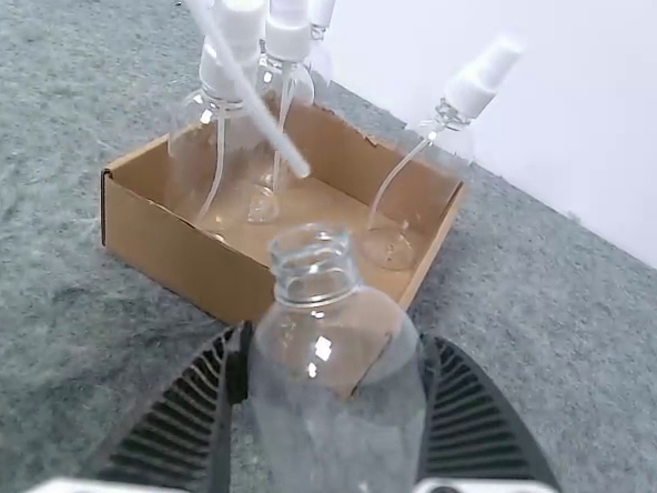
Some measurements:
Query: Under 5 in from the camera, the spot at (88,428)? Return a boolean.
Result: False
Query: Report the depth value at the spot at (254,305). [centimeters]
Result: 23 cm
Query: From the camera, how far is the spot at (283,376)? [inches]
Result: 5 in
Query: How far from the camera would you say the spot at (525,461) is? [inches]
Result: 3 in
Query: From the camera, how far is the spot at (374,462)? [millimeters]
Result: 119 mm
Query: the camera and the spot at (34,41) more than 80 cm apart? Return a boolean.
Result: False
